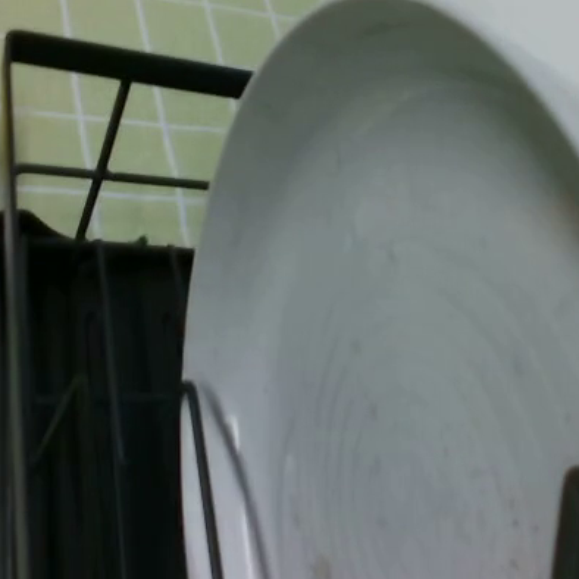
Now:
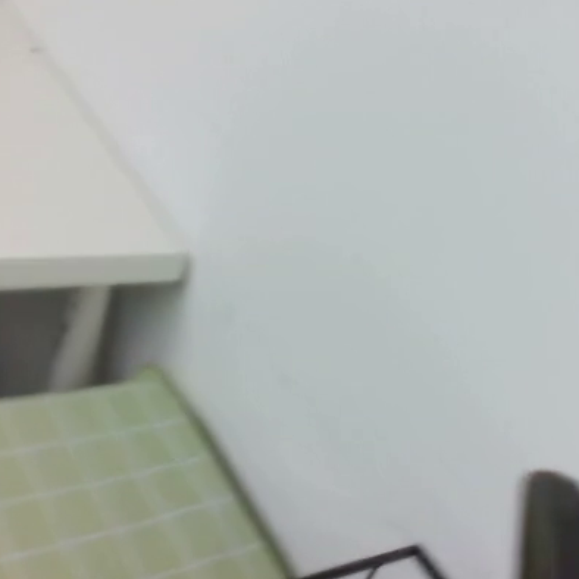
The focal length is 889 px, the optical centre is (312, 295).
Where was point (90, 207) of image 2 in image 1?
out of view
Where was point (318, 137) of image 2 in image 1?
out of view
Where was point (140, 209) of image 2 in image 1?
out of view
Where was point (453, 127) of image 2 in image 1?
out of view
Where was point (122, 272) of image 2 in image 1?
out of view
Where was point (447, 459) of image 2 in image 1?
out of view
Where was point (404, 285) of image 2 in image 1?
out of view
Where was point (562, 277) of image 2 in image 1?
out of view
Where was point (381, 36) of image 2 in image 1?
out of view
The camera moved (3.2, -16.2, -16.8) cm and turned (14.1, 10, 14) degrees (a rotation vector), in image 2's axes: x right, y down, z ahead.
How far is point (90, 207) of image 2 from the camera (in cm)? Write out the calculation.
In image 1: out of view, so can't triangulate
Depth ≈ 90.6 cm
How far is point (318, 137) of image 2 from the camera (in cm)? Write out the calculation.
In image 1: out of view, so can't triangulate
Depth ≈ 68.9 cm
